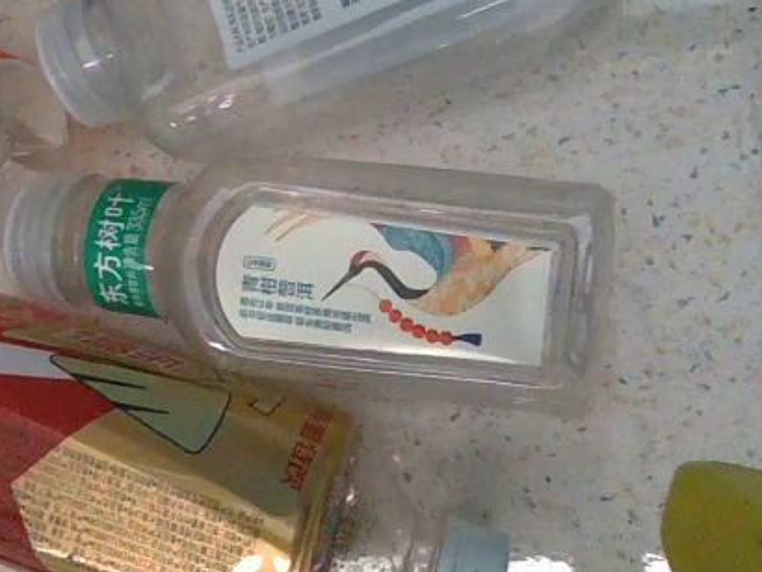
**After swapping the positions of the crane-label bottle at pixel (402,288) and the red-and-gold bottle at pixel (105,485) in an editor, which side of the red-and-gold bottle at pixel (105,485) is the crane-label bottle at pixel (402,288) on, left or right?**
Left

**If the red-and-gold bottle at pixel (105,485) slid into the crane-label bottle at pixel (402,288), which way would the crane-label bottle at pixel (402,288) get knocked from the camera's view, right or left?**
Right

